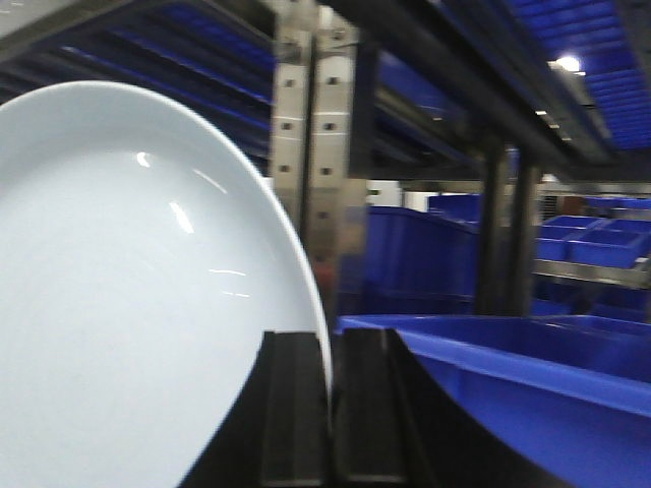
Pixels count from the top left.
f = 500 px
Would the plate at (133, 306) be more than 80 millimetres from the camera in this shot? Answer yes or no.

Yes

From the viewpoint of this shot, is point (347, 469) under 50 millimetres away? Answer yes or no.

No

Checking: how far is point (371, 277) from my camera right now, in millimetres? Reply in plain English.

About 932 millimetres.

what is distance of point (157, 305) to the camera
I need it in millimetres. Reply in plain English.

Its depth is about 152 millimetres.

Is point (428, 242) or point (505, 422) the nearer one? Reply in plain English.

Point (505, 422), by the look of it.

